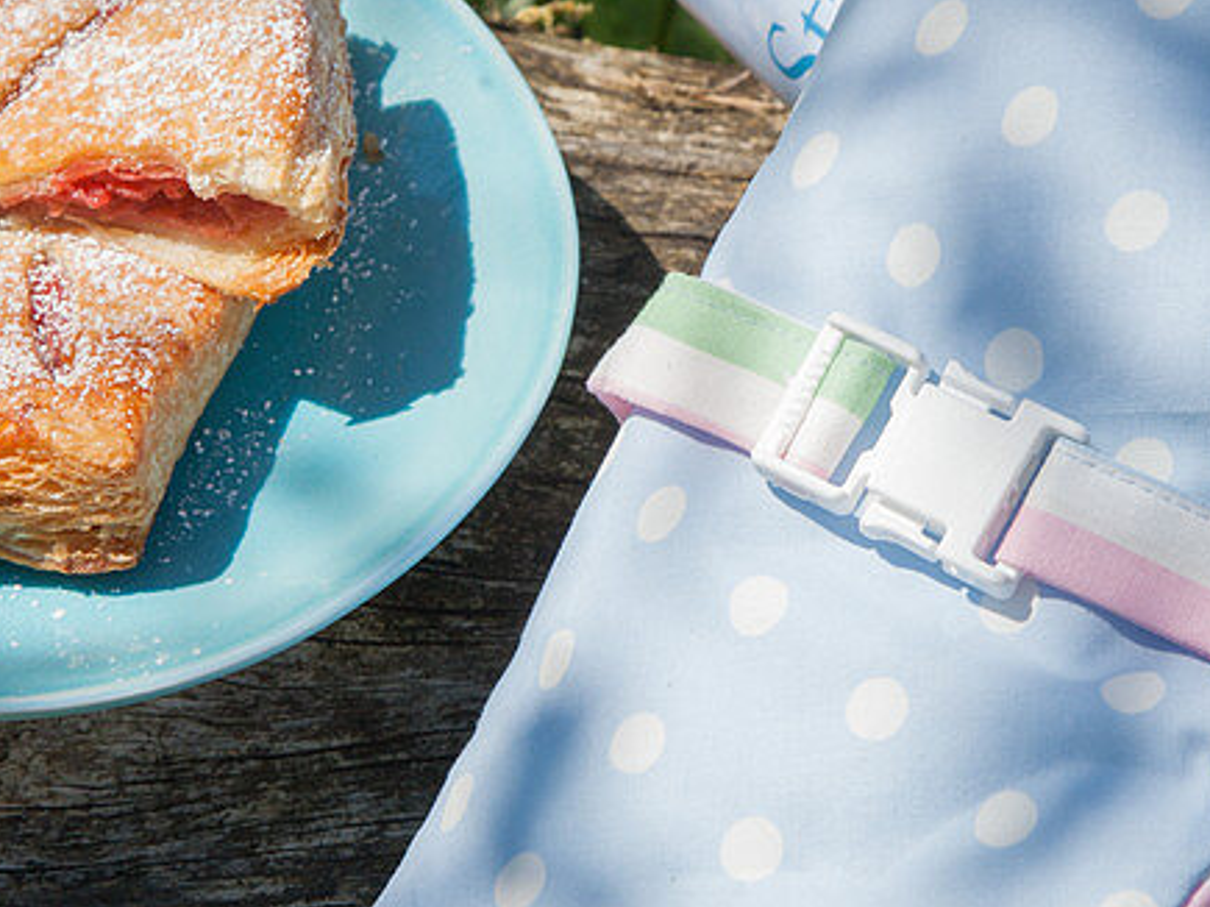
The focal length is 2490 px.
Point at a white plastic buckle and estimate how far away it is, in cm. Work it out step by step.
Location: (924, 457)
Edges: (783, 393), (1019, 502)
Size in the image = √((1019 - 783)² + (502 - 393)²) = 260 px
Actual size ≈ 3.8 cm
Depth = focal length × actual size / size in the image = 2490 × 3.8 / 260 = 36.4 cm
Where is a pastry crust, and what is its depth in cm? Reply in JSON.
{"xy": [73, 90], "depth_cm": 45.9}
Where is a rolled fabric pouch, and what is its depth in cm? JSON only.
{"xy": [874, 727], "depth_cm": 36.1}
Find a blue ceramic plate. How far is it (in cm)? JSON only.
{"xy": [268, 443], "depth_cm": 44.1}
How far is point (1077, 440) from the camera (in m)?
0.370
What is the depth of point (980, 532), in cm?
36.3
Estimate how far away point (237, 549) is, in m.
0.428
